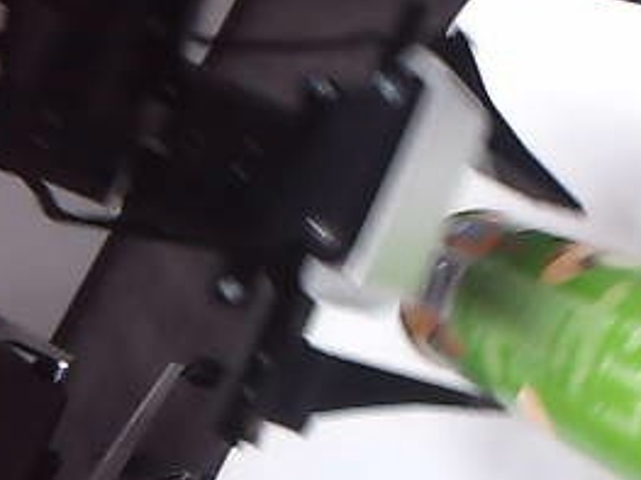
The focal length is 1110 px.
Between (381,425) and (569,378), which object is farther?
(381,425)

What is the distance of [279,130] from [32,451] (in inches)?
61.83

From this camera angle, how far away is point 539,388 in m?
0.34

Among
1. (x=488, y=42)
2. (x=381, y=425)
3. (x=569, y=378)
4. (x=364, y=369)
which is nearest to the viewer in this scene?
(x=569, y=378)

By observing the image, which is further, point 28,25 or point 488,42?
point 488,42

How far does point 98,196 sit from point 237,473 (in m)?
0.33

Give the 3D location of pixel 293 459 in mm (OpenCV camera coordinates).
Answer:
(-14, 118, 607)

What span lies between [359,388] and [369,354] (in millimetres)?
211

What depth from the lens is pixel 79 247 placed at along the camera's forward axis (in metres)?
3.22

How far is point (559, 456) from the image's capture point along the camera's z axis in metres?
0.42

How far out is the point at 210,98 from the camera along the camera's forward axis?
363 mm

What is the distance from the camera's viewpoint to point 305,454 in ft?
1.95

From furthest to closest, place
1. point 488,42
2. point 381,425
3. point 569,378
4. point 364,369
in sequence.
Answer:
point 488,42 → point 381,425 → point 364,369 → point 569,378

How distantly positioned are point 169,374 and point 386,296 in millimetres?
2300

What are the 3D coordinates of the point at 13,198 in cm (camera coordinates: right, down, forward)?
(-80.0, -10.9, 310.3)

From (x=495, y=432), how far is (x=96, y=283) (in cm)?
290.3

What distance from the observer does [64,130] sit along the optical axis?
14.00 inches

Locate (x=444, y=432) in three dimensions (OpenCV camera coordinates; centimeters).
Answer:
(5.5, 8.6, 49.4)

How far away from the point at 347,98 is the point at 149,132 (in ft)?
0.22

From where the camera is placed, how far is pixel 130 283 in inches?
119.45

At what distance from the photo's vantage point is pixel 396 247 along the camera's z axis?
296mm

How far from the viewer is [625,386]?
12.00 inches
